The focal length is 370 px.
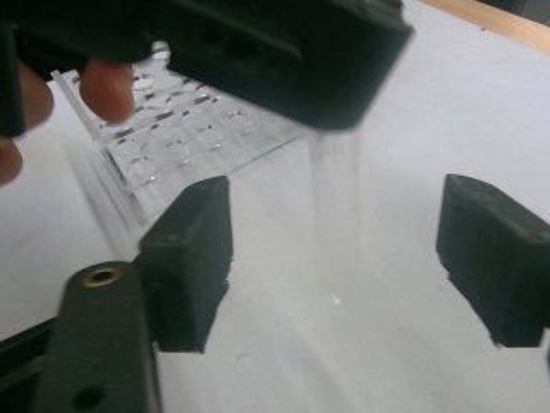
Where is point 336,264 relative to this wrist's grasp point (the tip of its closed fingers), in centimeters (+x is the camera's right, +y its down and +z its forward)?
(1.7, 2.7, 10.5)

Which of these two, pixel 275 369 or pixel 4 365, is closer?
pixel 4 365

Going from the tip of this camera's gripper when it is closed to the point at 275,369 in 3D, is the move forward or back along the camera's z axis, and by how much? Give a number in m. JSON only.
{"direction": "forward", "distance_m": 0.072}

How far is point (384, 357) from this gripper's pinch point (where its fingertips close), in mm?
103

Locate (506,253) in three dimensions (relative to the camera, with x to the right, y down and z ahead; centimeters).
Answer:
(4.8, 1.0, 7.4)

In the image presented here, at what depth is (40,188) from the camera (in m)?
0.279

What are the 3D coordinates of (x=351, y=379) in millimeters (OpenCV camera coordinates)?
(37, 83, 176)

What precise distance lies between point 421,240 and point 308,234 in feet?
0.228

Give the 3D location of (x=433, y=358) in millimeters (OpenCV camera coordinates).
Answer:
(78, 75, 177)

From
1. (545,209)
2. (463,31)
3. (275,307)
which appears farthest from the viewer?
(463,31)

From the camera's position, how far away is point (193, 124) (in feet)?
0.779

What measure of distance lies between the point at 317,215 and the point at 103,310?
7.25 inches

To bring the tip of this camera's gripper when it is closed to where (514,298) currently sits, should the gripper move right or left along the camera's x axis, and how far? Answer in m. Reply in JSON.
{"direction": "right", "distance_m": 0.030}

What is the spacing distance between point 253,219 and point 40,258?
5.15 inches

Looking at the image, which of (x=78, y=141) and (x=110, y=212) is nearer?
(x=110, y=212)

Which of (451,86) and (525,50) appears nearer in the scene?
(451,86)

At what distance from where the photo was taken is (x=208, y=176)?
26.4 cm

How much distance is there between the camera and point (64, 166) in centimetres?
29.2

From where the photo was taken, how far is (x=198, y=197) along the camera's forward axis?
9.2 cm

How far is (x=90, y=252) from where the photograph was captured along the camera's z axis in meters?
0.239

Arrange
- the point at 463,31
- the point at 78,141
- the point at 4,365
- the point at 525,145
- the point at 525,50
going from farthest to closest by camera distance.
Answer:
the point at 463,31, the point at 525,50, the point at 78,141, the point at 525,145, the point at 4,365

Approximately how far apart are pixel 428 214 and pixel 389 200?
0.088ft

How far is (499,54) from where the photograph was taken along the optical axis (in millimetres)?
346

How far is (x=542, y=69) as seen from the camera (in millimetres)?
325

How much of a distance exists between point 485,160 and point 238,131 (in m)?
0.178

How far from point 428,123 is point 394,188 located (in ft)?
0.263

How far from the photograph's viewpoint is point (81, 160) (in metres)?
0.294
